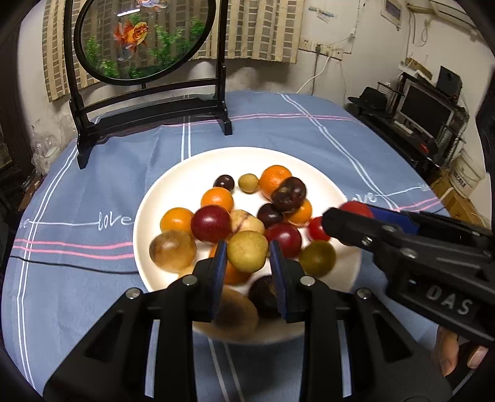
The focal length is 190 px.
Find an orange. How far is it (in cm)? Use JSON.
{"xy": [274, 175], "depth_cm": 23.1}
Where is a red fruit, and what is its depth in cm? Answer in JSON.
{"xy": [286, 233], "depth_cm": 17.3}
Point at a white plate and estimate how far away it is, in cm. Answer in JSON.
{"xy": [182, 186], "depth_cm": 24.3}
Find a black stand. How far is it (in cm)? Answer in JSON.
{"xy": [90, 131], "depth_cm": 31.0}
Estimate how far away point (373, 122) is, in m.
0.964
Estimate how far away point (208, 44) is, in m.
0.698
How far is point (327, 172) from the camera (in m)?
0.304
